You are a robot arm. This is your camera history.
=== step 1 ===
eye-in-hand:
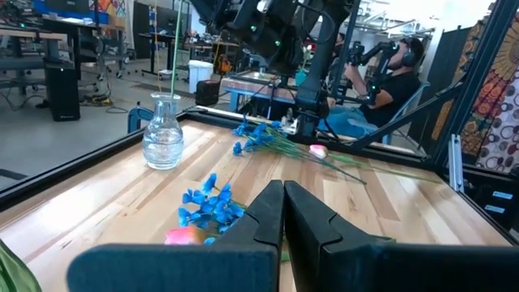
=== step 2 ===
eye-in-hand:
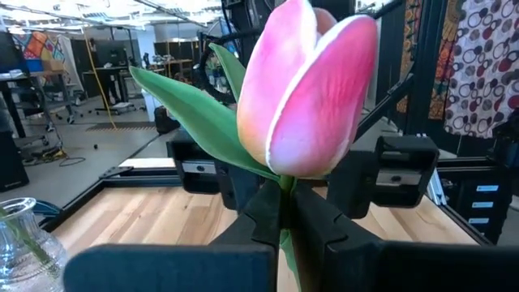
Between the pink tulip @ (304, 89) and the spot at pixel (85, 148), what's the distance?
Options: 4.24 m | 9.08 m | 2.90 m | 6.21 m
4.24 m
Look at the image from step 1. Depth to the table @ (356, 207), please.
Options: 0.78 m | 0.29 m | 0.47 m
0.47 m
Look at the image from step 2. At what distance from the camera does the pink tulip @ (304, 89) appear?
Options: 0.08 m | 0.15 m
0.08 m
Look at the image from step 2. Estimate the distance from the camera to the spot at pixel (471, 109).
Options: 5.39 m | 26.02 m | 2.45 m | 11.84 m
2.45 m
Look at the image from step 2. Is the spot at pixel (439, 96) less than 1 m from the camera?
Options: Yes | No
No
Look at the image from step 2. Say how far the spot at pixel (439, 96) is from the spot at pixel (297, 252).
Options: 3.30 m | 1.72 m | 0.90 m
3.30 m
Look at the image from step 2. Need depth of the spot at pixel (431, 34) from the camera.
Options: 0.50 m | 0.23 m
0.50 m
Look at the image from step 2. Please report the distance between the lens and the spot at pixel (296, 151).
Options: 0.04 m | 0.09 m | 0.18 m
0.09 m
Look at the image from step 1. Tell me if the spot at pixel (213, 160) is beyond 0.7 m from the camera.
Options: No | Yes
No
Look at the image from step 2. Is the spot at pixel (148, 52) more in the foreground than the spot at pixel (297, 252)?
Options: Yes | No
No
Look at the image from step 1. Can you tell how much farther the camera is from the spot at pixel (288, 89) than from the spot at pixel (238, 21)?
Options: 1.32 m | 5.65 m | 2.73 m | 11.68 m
1.32 m
